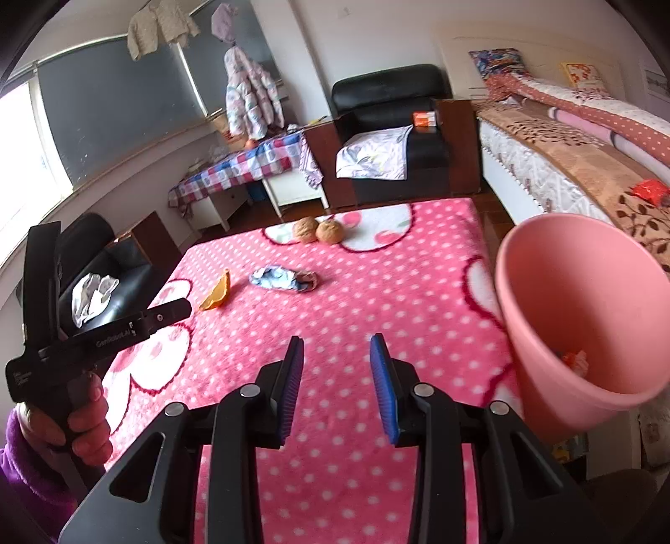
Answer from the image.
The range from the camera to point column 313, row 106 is 1.7 m.
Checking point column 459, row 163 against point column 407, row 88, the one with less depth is point column 459, row 163.
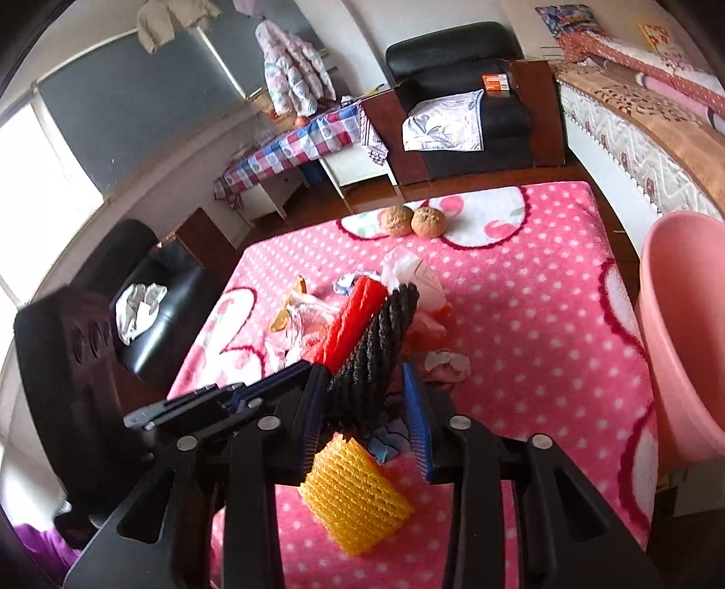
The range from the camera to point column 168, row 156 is 1.4 m.
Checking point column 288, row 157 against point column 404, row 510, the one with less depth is point column 404, row 510.
